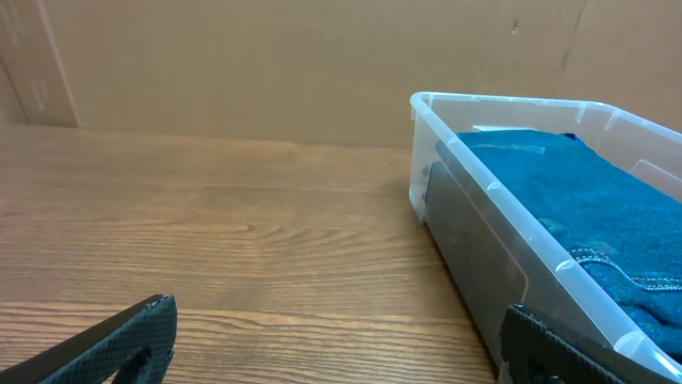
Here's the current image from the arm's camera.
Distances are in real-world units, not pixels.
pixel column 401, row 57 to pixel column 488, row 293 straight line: 16.2 inches
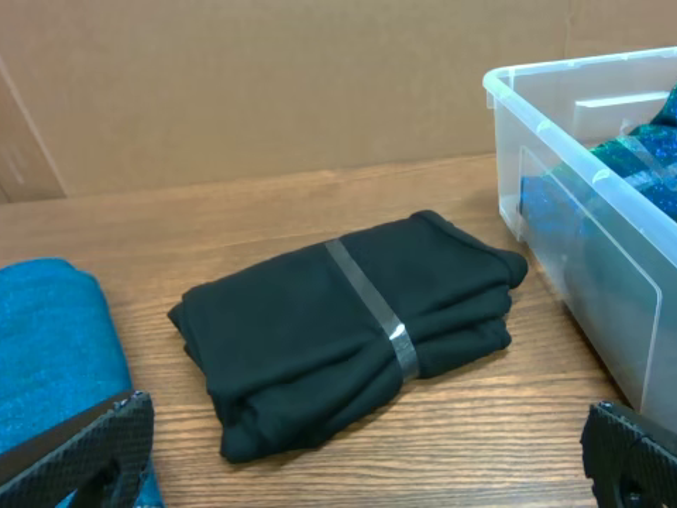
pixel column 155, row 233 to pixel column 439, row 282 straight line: 13.9 inches
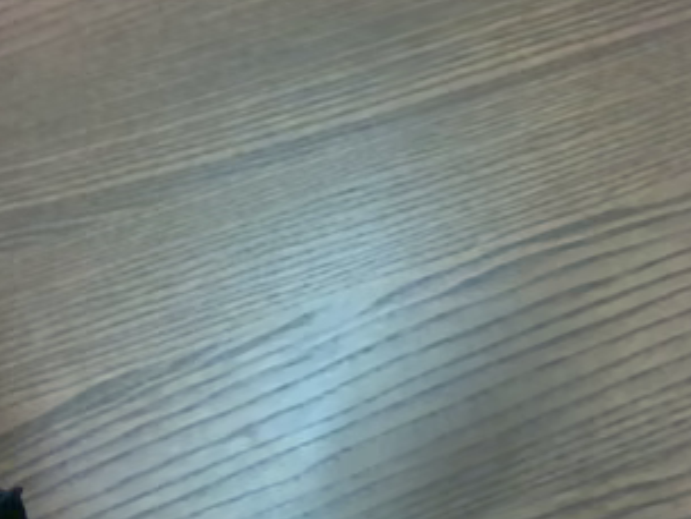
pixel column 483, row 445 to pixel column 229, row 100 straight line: 8.6 inches
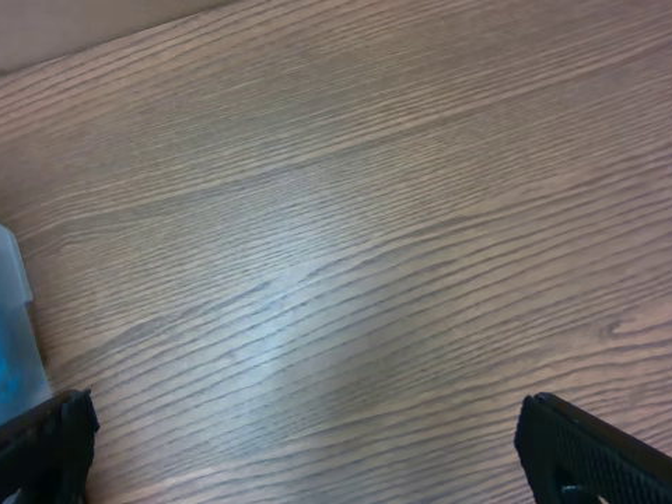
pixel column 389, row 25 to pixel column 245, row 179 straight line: 7.5 inches
